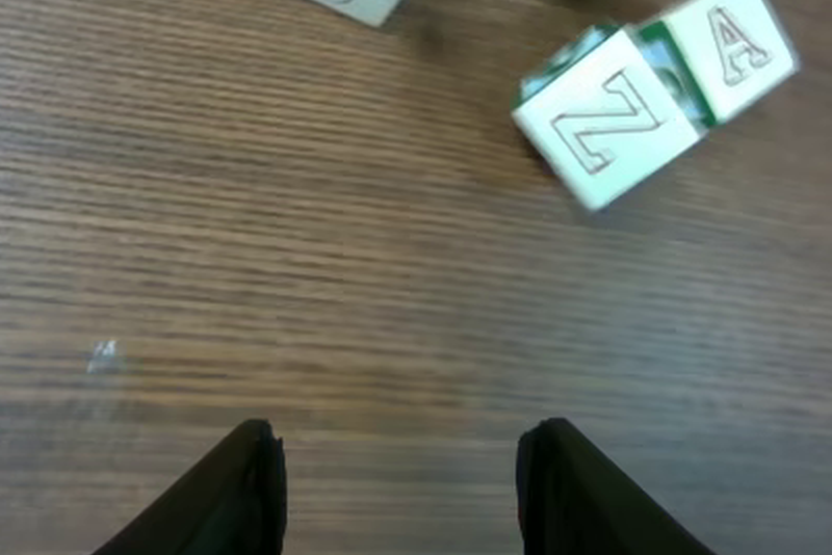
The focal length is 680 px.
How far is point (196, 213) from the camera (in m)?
0.153
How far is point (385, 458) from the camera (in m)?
0.162
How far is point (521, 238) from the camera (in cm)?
17.7
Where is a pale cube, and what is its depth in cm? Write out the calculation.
Pixel: (602, 119)
Endpoints: (549, 162), (656, 75)
Span in pixels = sqrt((656 - 549)**2 + (162 - 75)**2) = 138 px
True span ~ 3.1 cm
Depth = focal length * true span / span in pixels = 680 * 3.1 / 138 = 15.3 cm
